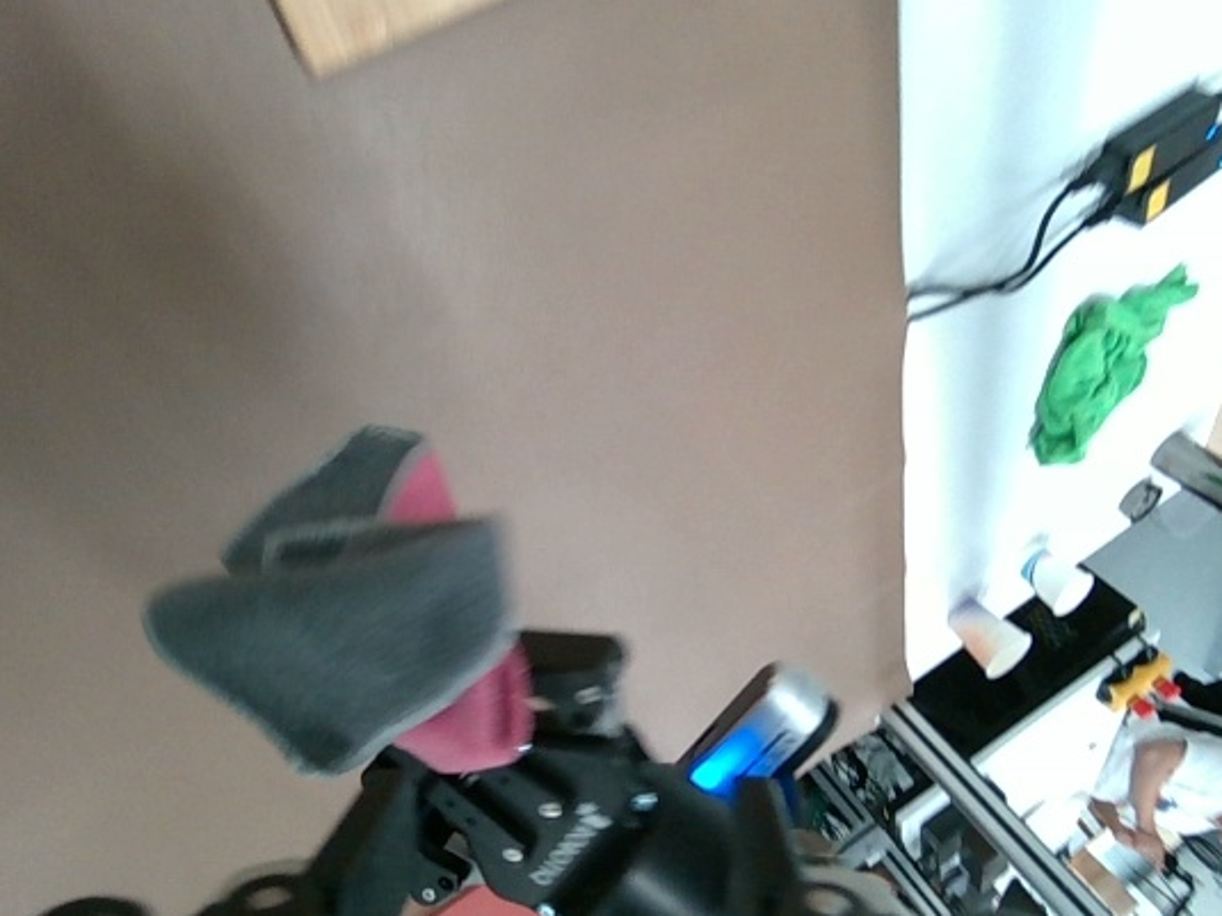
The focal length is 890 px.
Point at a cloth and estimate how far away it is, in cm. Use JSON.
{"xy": [1102, 362], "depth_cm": 92.7}
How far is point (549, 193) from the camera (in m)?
0.504
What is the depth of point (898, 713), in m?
1.245
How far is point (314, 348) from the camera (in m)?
0.487
